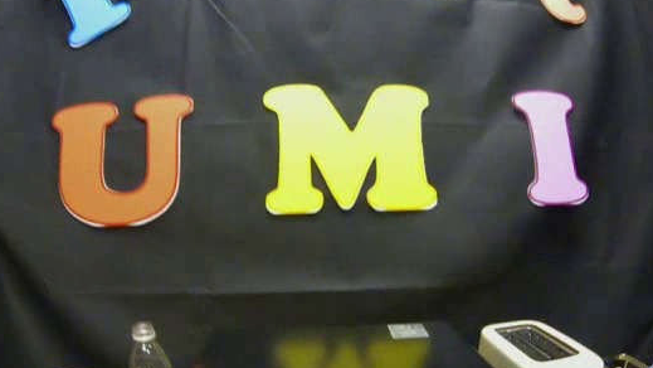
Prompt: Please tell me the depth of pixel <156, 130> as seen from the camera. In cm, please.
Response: about 71.8 centimetres

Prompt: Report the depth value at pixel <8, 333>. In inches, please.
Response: about 23.7 inches

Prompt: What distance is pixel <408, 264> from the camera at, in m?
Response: about 0.701 metres

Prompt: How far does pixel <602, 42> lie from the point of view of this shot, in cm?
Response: about 76.1 centimetres

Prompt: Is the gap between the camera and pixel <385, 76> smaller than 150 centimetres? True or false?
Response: true

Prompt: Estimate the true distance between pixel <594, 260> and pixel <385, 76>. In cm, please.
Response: about 62.8 centimetres

